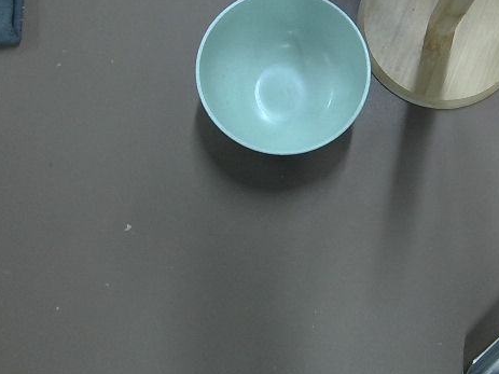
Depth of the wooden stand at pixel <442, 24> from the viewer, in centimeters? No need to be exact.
42cm
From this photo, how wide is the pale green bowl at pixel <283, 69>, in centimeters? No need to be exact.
13cm
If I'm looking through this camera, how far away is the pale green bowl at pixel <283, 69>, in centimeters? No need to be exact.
43cm
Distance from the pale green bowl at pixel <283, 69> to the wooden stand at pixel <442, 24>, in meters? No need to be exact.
0.14m
